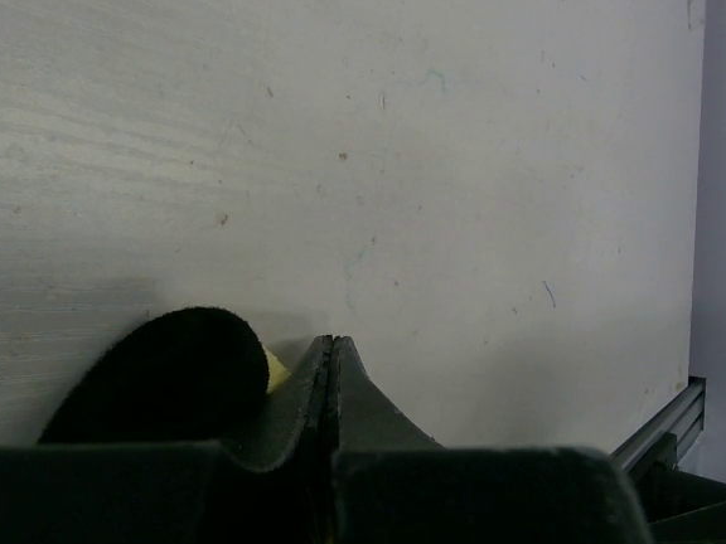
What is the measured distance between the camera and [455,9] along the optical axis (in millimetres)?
206

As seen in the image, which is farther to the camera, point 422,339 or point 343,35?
point 422,339

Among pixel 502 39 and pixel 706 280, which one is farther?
pixel 706 280

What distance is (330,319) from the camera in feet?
0.532

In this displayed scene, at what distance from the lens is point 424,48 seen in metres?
0.191

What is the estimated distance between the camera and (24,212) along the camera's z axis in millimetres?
98

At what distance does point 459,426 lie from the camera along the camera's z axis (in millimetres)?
224

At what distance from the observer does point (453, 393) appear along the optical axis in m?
0.219

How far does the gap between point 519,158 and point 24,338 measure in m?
0.228

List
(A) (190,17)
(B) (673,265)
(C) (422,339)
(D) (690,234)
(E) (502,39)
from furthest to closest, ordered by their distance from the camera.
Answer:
1. (D) (690,234)
2. (B) (673,265)
3. (E) (502,39)
4. (C) (422,339)
5. (A) (190,17)

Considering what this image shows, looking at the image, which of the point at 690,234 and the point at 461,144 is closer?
the point at 461,144

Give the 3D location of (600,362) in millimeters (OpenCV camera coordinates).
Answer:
(176, 67, 363)

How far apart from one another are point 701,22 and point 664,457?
501mm

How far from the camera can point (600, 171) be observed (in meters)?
0.345

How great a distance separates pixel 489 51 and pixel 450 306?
122mm

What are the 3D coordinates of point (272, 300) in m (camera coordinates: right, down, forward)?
(-0.027, 0.008, 0.145)

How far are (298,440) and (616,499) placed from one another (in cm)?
5.3

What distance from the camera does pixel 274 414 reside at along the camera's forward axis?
89 millimetres

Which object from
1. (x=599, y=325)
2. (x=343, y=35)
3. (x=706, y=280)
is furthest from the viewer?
(x=706, y=280)

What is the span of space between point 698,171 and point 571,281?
0.470m

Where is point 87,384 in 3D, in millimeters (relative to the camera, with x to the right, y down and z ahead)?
(-61, 25, 108)

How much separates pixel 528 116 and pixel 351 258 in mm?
152

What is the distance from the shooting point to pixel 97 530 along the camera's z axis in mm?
30
